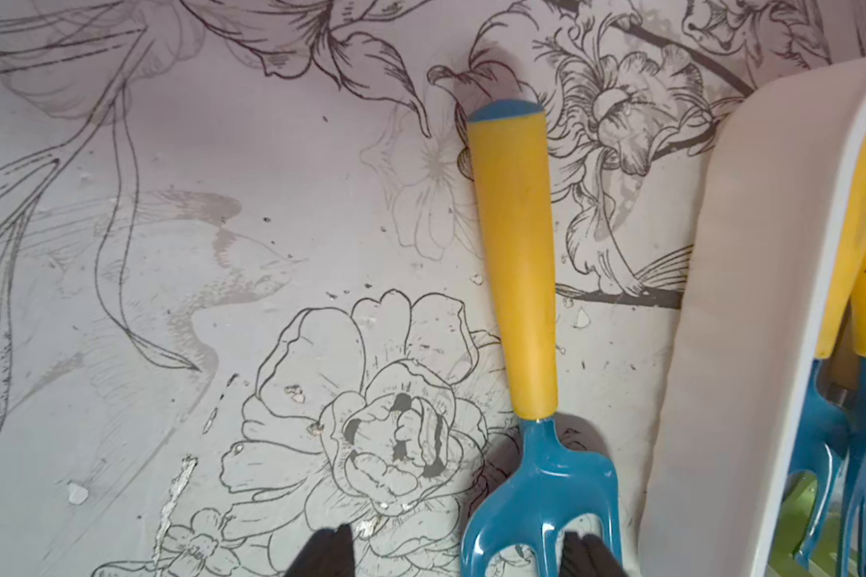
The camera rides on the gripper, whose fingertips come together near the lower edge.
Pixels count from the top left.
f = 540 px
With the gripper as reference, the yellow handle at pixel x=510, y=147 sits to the right.
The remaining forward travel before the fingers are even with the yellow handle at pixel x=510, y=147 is 100 millimeters.
